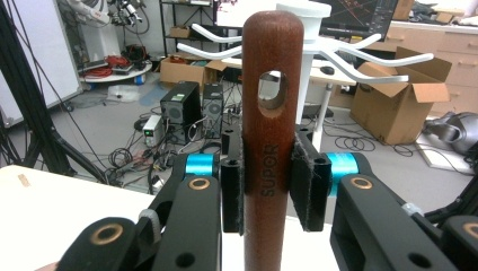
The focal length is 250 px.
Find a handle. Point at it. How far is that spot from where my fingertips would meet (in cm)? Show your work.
Where the fingertips would meet: pixel (258, 149), depth: about 11.2 cm
Handle: pixel (273, 34), depth: about 7.5 cm
Ahead = object depth - fingertip depth = 7.5 - 11.2 = -3.7 cm
Right of the fingertips: about 0.2 cm
Down from the fingertips: about -3.7 cm
Total distance = sqrt(ahead^2 + right^2 + down^2) = sqrt((-3.7)^2 + 0.2^2 + (-3.7)^2) = 5.2 cm
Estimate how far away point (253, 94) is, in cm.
8.4
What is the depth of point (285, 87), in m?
0.08
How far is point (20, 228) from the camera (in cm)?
48.0
